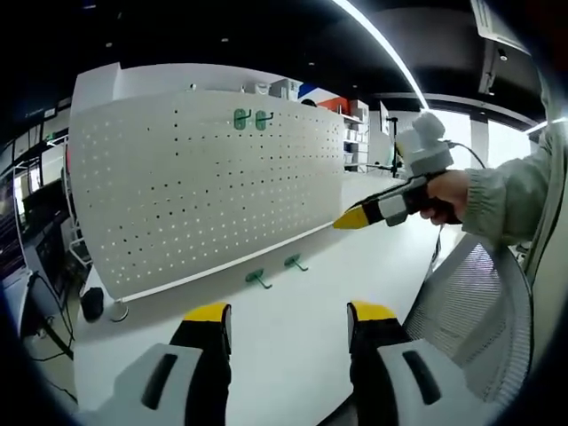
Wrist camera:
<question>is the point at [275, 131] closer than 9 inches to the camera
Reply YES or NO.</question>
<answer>NO.</answer>
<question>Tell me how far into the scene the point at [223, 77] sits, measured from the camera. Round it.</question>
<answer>89 inches.</answer>
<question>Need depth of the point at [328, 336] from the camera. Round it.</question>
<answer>9 inches.</answer>
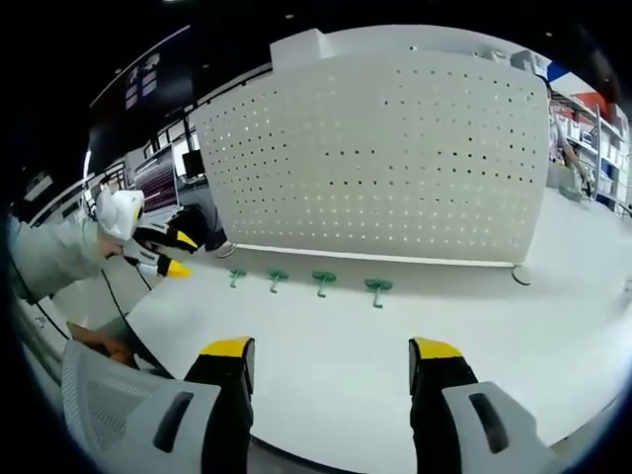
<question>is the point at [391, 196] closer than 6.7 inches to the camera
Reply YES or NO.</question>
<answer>NO.</answer>
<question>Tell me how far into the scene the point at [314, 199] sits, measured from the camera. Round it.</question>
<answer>15 inches.</answer>
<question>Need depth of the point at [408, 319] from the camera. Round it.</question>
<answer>11 inches.</answer>
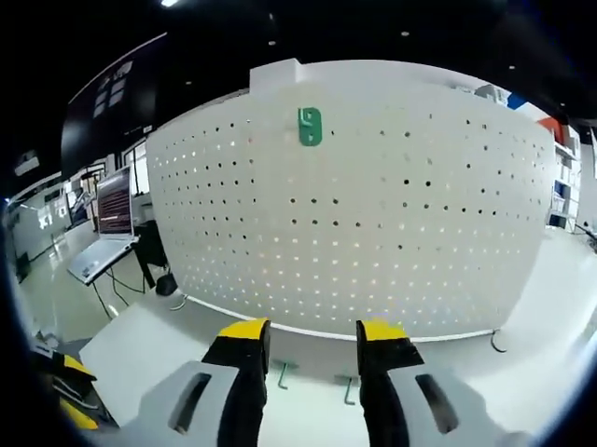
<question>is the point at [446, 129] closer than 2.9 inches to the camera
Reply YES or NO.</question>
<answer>NO.</answer>
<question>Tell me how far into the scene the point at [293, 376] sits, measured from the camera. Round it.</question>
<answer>9 inches.</answer>
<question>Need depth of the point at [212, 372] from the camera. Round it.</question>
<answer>2 inches.</answer>
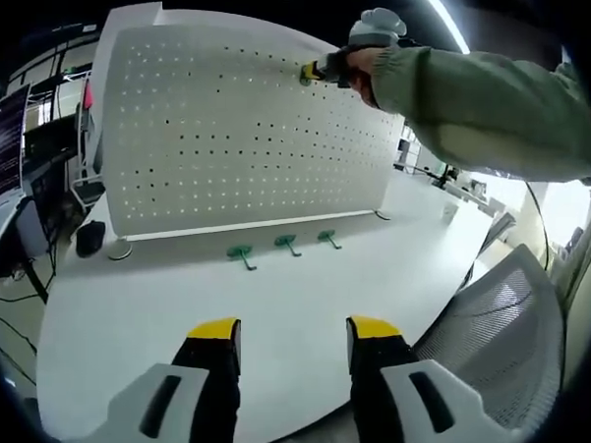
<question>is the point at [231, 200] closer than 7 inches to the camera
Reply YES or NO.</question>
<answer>NO.</answer>
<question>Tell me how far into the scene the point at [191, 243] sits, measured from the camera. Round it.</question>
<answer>13 inches.</answer>
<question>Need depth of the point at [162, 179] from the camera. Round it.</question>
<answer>11 inches.</answer>
